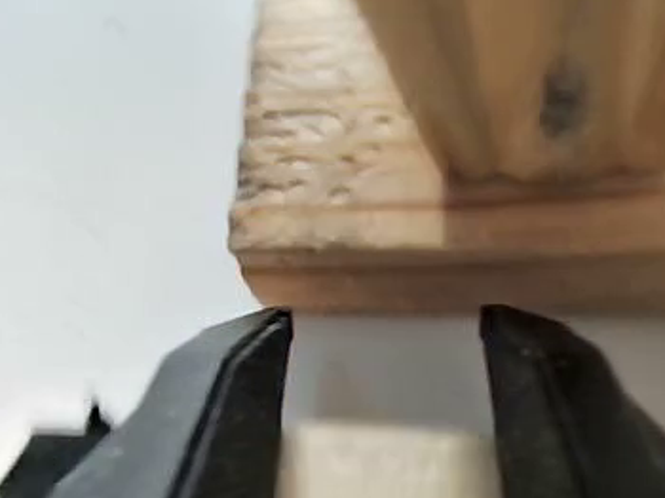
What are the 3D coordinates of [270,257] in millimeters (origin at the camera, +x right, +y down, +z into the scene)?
(-11, 2, 104)

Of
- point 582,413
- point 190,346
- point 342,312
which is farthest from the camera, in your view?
point 342,312

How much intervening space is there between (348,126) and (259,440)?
0.058m

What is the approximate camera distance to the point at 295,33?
0.120m

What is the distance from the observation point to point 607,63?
0.067 m

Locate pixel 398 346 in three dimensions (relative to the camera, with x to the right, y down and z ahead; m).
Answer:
(0.013, 0.019, 0.111)

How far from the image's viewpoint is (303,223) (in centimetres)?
10.3

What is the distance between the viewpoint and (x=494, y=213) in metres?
0.096

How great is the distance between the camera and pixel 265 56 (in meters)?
0.120

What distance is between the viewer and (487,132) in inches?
3.23

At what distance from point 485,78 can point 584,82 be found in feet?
0.041

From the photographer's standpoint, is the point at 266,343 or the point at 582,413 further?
the point at 266,343

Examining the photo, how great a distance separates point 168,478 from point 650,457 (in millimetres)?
52

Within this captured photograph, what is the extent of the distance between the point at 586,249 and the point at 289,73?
2.58 inches

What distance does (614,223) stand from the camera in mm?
90

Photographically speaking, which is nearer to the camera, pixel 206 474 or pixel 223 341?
pixel 206 474

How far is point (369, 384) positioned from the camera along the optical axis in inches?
4.29

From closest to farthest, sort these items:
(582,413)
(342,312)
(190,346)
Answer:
(582,413)
(190,346)
(342,312)

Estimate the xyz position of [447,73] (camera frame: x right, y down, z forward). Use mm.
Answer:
(14, -21, 71)

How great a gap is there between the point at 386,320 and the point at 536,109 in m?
0.053

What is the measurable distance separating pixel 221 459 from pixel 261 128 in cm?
6.5

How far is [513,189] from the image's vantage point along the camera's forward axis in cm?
9.7

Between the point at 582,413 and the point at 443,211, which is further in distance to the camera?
the point at 443,211
